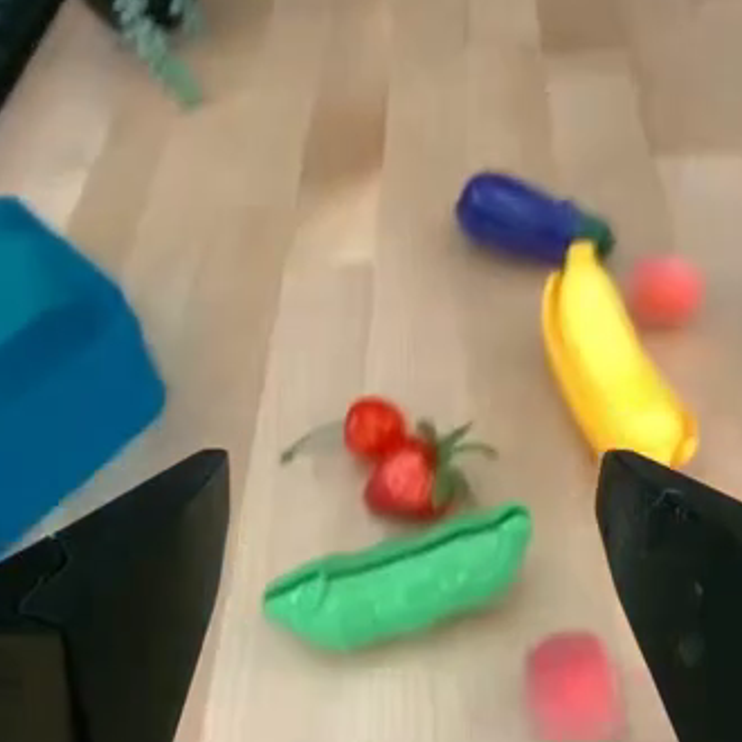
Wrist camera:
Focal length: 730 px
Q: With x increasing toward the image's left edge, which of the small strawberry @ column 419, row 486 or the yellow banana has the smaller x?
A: the yellow banana
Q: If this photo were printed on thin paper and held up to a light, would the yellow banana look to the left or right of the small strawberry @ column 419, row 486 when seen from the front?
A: right
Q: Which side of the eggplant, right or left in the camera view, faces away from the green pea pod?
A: right
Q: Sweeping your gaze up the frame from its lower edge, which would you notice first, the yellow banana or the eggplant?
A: the yellow banana
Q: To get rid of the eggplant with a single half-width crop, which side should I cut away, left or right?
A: right
